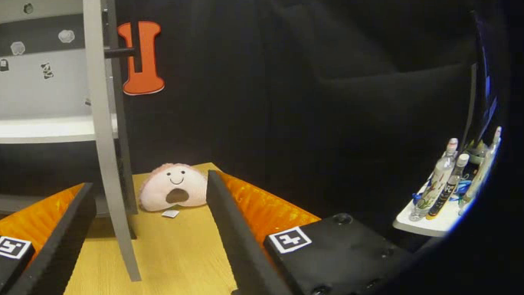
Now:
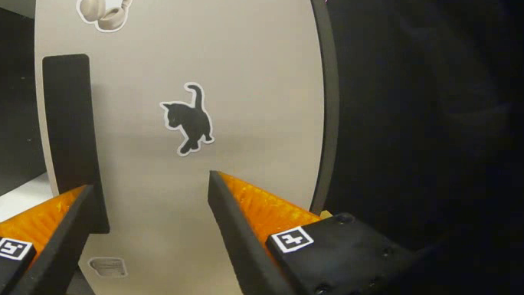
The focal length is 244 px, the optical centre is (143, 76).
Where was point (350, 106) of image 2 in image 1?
[215, 69]
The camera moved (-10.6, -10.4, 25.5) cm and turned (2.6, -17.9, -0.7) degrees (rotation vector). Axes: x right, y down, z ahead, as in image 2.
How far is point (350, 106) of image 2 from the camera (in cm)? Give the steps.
Same point in image 1: (215, 69)
Lens distortion: too large to triangulate
Depth by eye ≈ 61.2 cm
